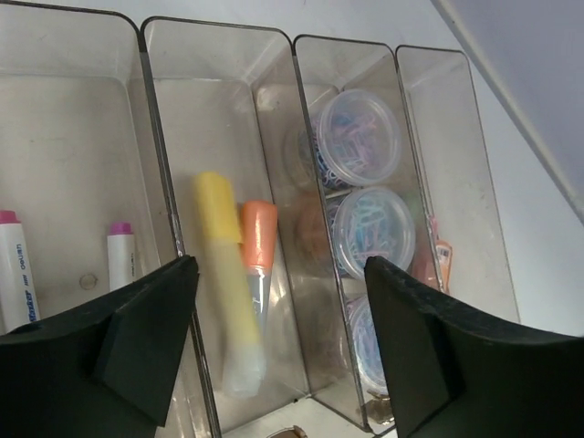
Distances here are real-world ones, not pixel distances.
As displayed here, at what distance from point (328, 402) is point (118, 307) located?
18.0cm

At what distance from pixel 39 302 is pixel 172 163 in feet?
0.33

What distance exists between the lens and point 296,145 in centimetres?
21.0

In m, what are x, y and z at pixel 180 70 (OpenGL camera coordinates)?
(-0.068, 0.091, -0.211)

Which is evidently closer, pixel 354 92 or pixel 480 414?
pixel 480 414

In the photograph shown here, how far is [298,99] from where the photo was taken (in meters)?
0.20

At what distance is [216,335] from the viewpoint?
0.22 m

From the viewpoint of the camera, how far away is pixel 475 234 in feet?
0.95

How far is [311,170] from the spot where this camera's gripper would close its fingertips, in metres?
0.07

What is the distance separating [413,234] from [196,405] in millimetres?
168

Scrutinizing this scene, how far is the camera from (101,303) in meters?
0.09

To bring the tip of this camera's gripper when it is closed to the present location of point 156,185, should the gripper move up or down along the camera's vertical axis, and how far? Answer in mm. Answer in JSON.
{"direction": "up", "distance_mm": 37}

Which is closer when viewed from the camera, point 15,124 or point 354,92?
point 15,124

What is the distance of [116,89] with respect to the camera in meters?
0.20

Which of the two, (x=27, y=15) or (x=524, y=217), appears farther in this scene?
(x=524, y=217)

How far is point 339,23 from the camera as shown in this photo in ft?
0.95

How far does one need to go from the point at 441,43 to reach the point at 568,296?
328mm

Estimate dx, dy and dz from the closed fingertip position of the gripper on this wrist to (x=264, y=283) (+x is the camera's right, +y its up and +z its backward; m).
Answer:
(-0.013, -0.021, -0.073)

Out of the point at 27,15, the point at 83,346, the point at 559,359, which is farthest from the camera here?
the point at 27,15

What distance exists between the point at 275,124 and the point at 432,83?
0.15 metres

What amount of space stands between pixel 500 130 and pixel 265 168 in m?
0.29

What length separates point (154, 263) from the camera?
20.4 cm

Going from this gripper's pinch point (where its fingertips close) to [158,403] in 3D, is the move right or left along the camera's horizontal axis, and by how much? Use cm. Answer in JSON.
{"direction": "left", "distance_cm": 3.6}

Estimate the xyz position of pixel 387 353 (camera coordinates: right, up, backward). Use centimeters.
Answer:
(3.1, -4.3, -11.8)

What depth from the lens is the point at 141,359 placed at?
9.8 cm

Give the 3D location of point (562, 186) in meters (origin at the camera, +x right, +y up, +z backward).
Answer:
(0.339, 0.048, -0.447)

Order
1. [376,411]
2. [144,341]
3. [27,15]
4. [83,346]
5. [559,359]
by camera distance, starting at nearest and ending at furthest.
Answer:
1. [559,359]
2. [83,346]
3. [144,341]
4. [27,15]
5. [376,411]
